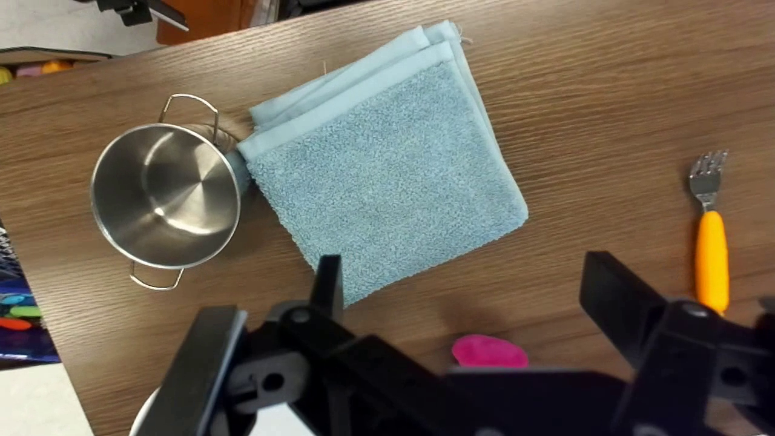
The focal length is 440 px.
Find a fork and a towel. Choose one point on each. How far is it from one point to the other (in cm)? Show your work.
Fork: at (711, 260), depth ≈ 37.3 cm
Towel: at (387, 181), depth ≈ 34.9 cm
Difference in the image plane ≈ 27.9 cm
Depth difference = 37.3 − 34.9 = 2.4 cm
Straight-line distance = √(difference in the image plane² + depth difference²) = √(27.9² + 2.4²) = 28.0 cm
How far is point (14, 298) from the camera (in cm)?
95.5
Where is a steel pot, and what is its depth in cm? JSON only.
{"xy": [169, 200], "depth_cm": 36.2}
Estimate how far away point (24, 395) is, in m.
1.216
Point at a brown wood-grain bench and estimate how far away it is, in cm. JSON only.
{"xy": [605, 90], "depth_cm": 34.9}
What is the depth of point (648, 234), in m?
0.380
